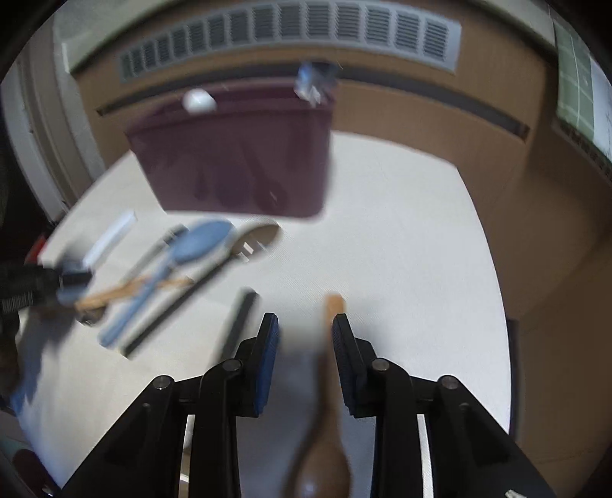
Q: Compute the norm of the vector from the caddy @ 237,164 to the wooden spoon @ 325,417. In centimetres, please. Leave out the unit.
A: 17.9
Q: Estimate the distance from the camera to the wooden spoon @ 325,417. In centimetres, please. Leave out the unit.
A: 11.0
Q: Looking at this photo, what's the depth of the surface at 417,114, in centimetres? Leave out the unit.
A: 25.1
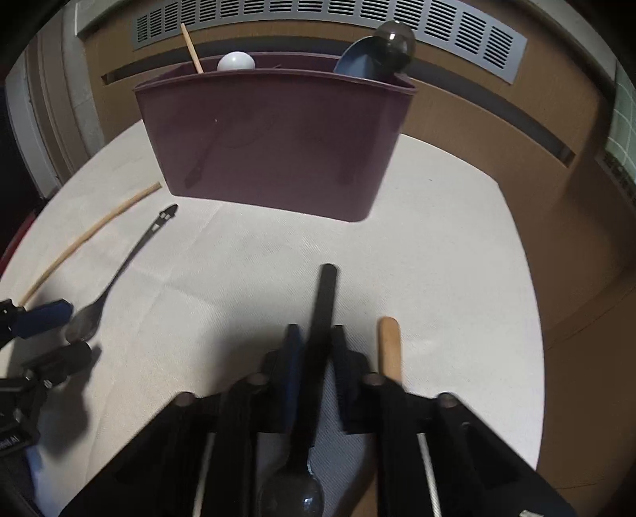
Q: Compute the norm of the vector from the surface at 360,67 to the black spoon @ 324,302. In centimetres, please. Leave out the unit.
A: 16.4
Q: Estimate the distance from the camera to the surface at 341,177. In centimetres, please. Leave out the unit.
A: 14.4
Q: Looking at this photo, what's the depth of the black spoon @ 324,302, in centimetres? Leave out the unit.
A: 13.9
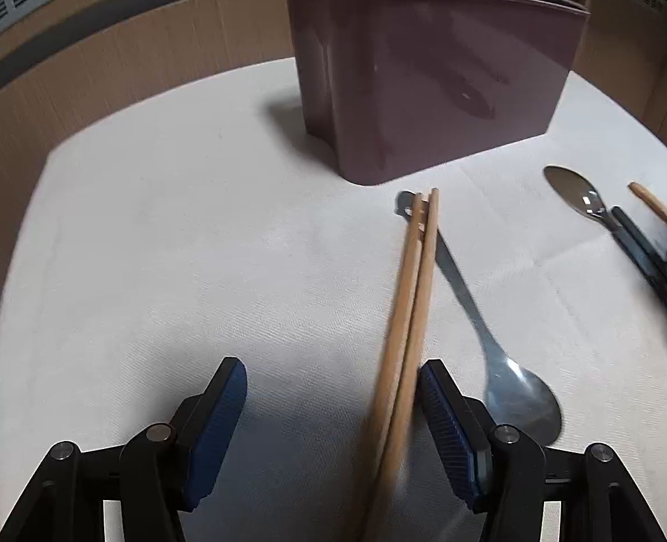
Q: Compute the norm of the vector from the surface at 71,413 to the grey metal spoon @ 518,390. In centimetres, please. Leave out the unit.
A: 18.9
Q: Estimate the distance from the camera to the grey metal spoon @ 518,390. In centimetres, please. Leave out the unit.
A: 11.5
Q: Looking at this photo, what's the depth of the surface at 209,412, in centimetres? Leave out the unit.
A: 8.3
